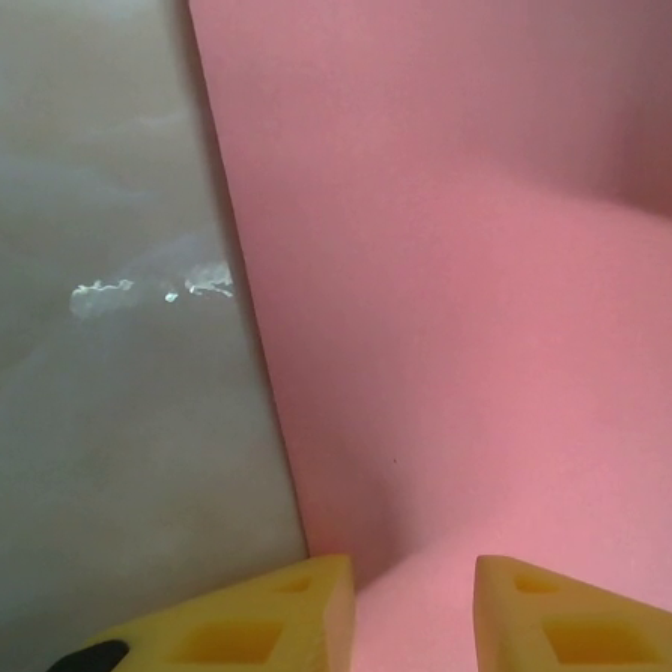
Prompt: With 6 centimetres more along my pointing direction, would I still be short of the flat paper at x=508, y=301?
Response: no

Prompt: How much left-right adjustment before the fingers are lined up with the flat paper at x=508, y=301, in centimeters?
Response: 1.8 right

